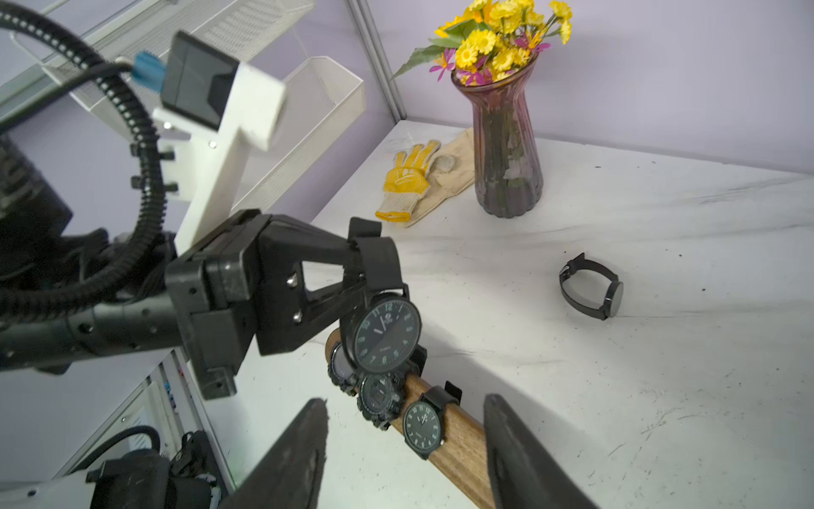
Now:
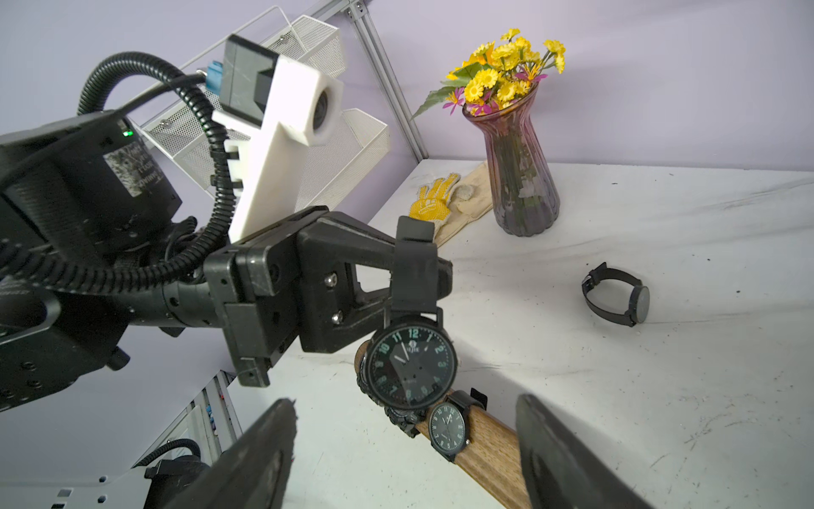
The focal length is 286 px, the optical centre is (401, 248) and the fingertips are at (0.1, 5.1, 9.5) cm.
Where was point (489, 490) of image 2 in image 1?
[461, 489]
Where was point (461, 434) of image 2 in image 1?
[436, 434]
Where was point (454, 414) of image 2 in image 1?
[430, 413]
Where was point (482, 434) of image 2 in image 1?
[457, 434]
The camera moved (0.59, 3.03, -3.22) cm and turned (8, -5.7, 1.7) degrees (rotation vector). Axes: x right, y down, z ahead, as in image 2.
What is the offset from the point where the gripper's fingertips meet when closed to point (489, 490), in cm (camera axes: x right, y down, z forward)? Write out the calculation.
Same point in image 1: (461, 489)
Lens distortion: small
Corrected for the turn = (461, 489) rotated by (-8, 5.7, -1.7) degrees = (512, 574)
Parallax in y = 574 − 490 = 84 px
Pixels from centre = 574 − 248 = 326 px
Depth = (focal length × move down − pixels from centre × move ahead) / parallax = (286 × 3.03 − 326 × (-3.22)) / 84 = (866.58 − (-1049.72)) / 84 = 1916.3 / 84 = 22.8 cm
Right of the camera ≈ 7.0 cm
Down from the camera ≈ 18.0 cm
Offset = (right, down, depth) − fingertips = (7.0, 18.0, 22.8) − (0.1, 5.1, 9.5) = (6.9, 12.9, 13.3) cm
Would closing now pinch that exact spot? no
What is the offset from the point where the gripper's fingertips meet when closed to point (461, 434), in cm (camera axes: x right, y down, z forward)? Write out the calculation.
Same point in image 1: (436, 434)
Lens distortion: small
Corrected for the turn = (436, 434) rotated by (-8, 5.7, -1.7) degrees = (478, 500)
Parallax in y = 500 − 434 = 66 px
Pixels from centre = 500 − 248 = 252 px
Depth = (focal length × move down − pixels from centre × move ahead) / parallax = (286 × 3.03 − 252 × (-3.22)) / 66 = (866.58 − (-811.44)) / 66 = 1678.02 / 66 = 25.4 cm
Right of the camera ≈ 5.4 cm
Down from the camera ≈ 15.4 cm
Offset = (right, down, depth) − fingertips = (5.4, 15.4, 25.4) − (0.1, 5.1, 9.5) = (5.3, 10.3, 15.9) cm
Would closing now pinch that exact spot? no
